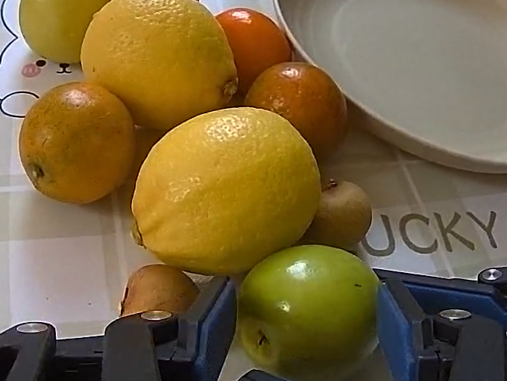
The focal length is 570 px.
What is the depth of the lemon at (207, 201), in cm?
18.6
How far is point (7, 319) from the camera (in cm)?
16.7
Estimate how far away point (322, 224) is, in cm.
20.6
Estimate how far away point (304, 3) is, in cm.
30.7
